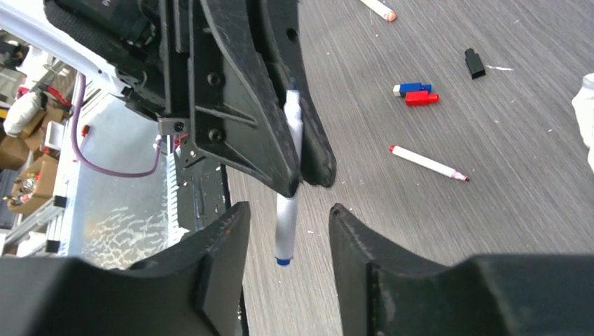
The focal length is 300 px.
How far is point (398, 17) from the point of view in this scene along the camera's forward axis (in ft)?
1.309

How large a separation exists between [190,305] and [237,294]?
55 mm

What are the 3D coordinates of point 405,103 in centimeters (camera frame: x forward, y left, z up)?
(35.5, -13.2, 8.0)

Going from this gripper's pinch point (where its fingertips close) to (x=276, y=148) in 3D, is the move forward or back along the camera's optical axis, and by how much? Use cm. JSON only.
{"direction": "back", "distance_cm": 2.6}

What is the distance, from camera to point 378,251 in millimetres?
84

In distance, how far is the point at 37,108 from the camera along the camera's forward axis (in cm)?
289.5

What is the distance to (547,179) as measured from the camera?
261 millimetres

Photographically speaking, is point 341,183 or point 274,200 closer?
point 341,183

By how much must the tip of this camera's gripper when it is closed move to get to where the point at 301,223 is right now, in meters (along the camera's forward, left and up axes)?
(0.230, -0.013, -0.047)

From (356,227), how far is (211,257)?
0.167ft

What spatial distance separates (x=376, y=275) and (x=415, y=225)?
0.266 metres

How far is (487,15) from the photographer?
0.335 metres

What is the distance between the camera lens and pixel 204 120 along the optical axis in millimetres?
161

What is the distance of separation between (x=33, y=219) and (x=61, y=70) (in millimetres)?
716

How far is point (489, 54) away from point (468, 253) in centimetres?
21.1

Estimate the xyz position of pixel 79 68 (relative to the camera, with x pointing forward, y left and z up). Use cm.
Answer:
(39.4, 28.1, 13.5)

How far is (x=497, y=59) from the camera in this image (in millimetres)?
315

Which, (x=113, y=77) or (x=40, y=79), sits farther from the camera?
(x=40, y=79)

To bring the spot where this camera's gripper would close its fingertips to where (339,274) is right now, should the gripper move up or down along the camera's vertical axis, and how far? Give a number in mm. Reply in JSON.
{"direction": "down", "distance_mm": 23}

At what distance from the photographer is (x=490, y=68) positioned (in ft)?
1.035

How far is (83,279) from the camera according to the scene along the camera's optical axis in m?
0.039

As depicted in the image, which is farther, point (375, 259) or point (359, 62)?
point (359, 62)

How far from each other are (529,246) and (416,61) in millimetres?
231

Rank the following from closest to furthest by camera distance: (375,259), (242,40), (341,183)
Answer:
1. (375,259)
2. (242,40)
3. (341,183)

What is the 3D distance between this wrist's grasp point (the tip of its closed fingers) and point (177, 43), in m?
0.102

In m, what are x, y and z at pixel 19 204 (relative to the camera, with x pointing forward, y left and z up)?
(2.577, 2.357, -0.285)

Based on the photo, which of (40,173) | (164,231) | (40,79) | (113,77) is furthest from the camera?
(40,173)
